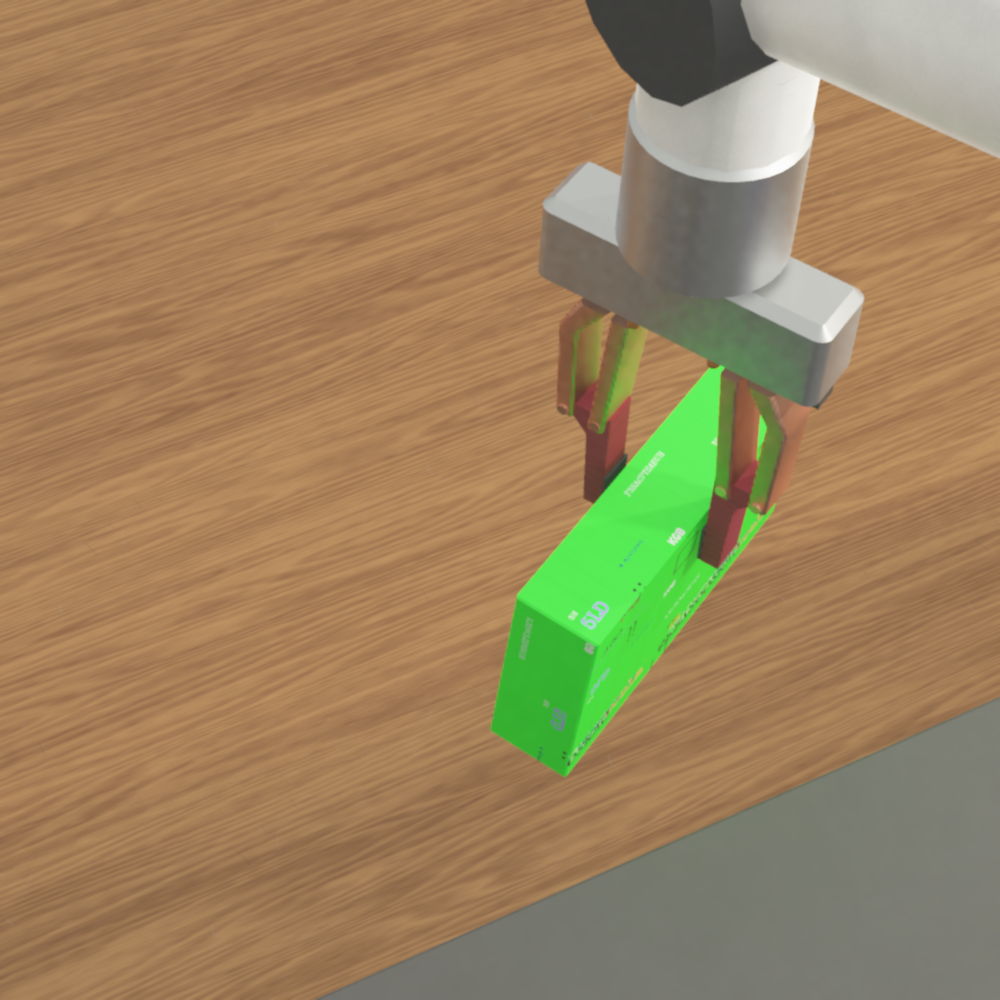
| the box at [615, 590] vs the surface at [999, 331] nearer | box at [615, 590] |
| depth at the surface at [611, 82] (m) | 2.71 |
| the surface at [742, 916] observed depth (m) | 0.99 |
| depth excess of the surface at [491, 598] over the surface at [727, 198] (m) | 1.46 |
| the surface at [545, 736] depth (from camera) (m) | 0.96 |
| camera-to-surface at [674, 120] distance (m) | 0.78 |
